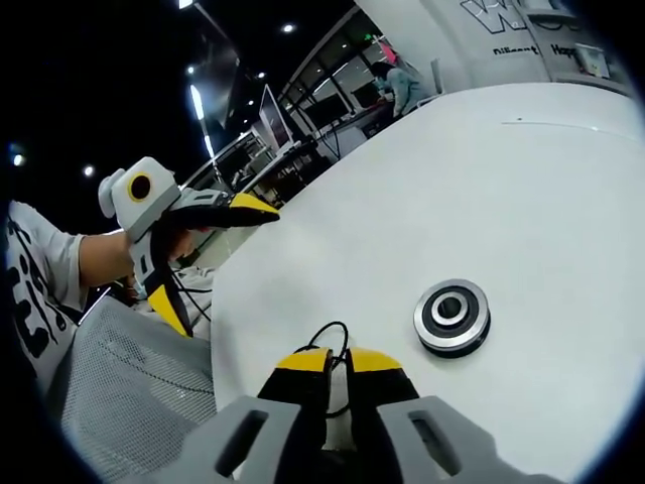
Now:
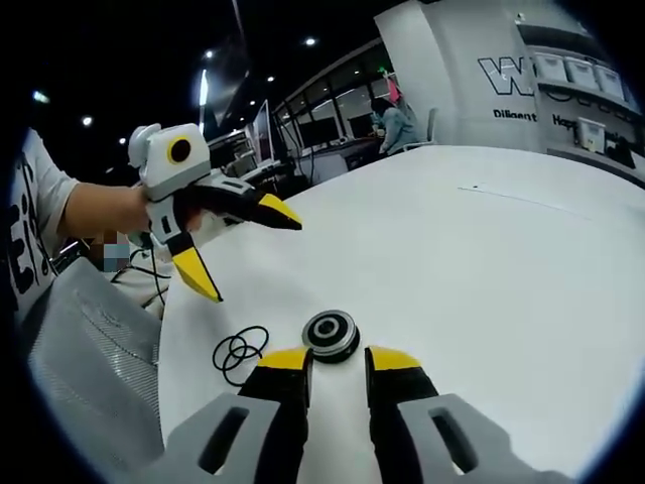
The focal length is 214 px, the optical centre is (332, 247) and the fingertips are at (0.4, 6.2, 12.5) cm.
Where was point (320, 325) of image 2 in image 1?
[440, 305]
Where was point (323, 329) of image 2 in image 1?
[443, 311]
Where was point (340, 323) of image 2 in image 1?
[468, 301]
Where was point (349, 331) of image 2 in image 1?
[480, 312]
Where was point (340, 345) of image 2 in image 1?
[472, 333]
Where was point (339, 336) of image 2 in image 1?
[468, 321]
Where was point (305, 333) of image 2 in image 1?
[418, 318]
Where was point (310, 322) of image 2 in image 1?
[427, 303]
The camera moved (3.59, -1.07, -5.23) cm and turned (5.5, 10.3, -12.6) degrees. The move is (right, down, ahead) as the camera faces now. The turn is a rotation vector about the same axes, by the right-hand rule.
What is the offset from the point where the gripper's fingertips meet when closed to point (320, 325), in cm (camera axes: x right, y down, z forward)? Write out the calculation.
Match in image 1: (440, 305)
Lens distortion: too large to triangulate
Depth ≈ 15.6 cm
Right of the camera ≈ -0.9 cm
Down from the camera ≈ 6.0 cm
Offset = (right, down, depth) − fingertips = (-0.9, 6.0, 15.6) − (0.4, 6.2, 12.5) = (-1.3, -0.2, 3.1) cm
Between the fingers? no
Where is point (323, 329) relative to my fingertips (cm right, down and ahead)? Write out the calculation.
Match in image 1: (443, 311)
Lens distortion: too large to triangulate
Depth ≈ 15.2 cm
Right of the camera ≈ -0.7 cm
Down from the camera ≈ 6.1 cm
Offset = (right, down, depth) − fingertips = (-0.7, 6.1, 15.2) − (0.4, 6.2, 12.5) = (-1.1, -0.1, 2.7) cm
Between the fingers? no
